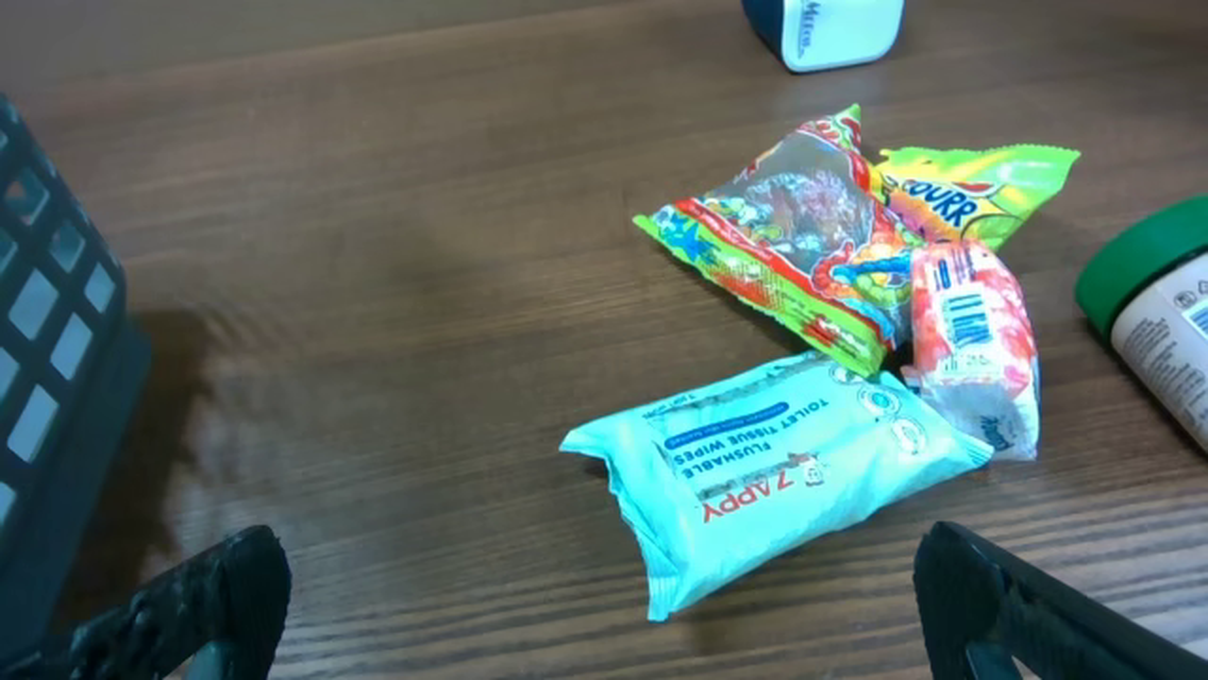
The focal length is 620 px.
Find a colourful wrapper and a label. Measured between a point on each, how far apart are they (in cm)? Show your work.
Colourful wrapper: pixel (974, 374), depth ≈ 21.1 cm
Label: pixel (1159, 331), depth ≈ 22.7 cm
Offset across the image ≈ 8.1 cm
Depth offset = 22.7 - 21.1 = 1.6 cm
Total distance = √(offset across the image² + depth offset²) = √(8.1² + 1.6²) = 8.3 cm
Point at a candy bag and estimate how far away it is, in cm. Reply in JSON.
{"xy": [967, 195], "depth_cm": 28.6}
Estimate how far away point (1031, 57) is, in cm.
43.9
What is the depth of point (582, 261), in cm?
32.9
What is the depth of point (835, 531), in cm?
22.3
